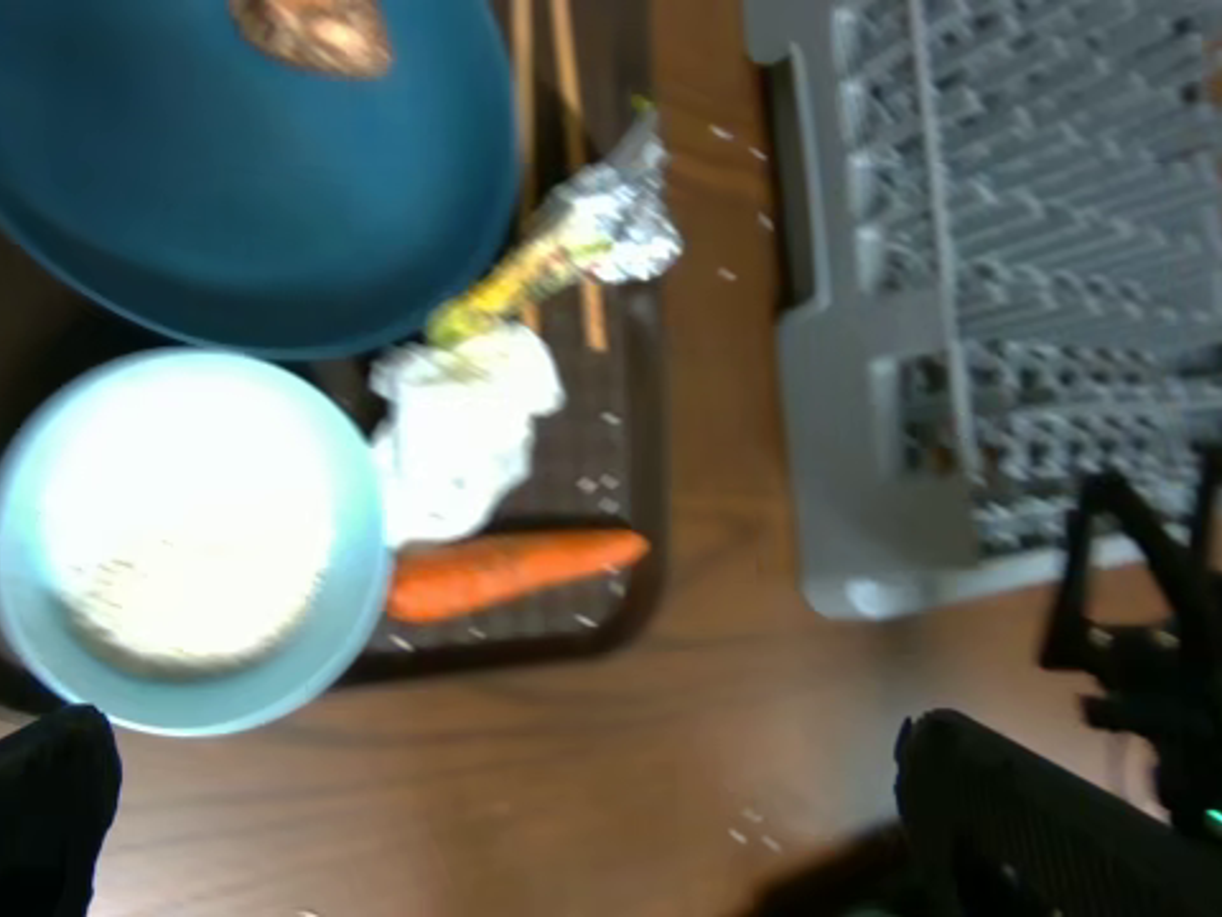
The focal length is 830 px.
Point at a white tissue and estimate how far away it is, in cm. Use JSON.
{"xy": [467, 393], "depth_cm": 33.9}
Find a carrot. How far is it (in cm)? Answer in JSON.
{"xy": [454, 582], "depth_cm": 32.7}
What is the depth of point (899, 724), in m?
0.502
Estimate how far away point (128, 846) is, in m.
0.282
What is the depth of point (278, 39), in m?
0.316
